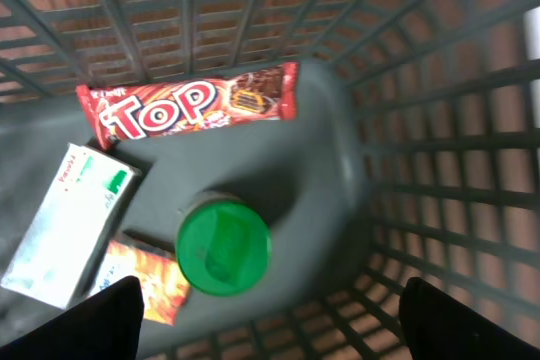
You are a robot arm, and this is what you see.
Which image half, right or left, should the arm drop a lid in so it shares a side with the red snack wrapper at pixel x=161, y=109?

Left

A hand reaching in from which edge of the photo is more likely to knock the white-and-green carton at pixel x=92, y=180, left or right?

Left

